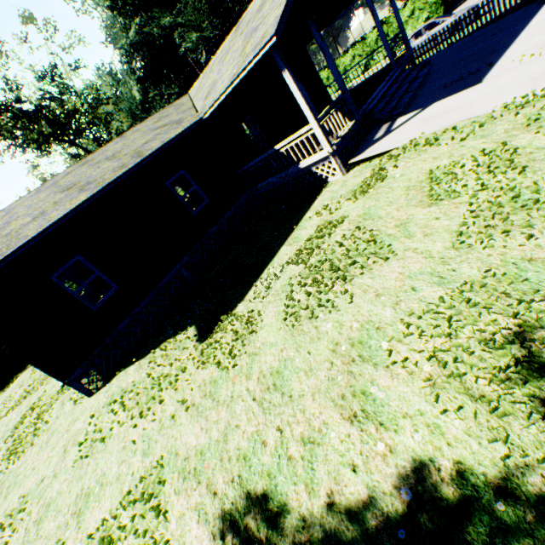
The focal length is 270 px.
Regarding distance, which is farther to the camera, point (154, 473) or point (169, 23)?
point (169, 23)

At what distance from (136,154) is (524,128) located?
10.6m

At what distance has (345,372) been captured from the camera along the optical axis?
3.64 metres

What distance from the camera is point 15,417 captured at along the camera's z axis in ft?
40.5

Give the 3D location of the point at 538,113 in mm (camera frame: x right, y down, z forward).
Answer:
(4814, -2873, 4930)

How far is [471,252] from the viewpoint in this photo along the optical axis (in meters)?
3.79

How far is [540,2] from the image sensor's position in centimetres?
1062

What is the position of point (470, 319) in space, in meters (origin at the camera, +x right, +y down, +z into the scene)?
(2.27, 0.54, 3.12)

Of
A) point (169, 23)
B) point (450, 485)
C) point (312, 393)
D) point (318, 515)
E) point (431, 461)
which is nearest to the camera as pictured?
point (450, 485)

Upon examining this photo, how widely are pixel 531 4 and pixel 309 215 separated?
13.0 metres

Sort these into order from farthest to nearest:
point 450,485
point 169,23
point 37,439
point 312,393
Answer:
point 169,23
point 37,439
point 312,393
point 450,485

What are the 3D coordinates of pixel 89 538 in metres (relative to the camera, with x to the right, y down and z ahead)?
(-2.82, 4.10, 4.20)

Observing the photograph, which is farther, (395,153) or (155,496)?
(395,153)

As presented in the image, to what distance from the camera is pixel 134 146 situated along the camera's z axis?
10.8 metres

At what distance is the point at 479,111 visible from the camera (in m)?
7.04

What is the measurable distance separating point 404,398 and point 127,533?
4.29 meters

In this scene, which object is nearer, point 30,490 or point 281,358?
point 281,358

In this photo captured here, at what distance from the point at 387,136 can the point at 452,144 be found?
3588 millimetres

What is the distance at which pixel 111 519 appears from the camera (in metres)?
4.23

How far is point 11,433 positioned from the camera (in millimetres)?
11359

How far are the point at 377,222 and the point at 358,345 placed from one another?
293 cm

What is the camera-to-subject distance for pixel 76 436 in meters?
6.66

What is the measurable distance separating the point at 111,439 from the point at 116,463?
32.8 inches
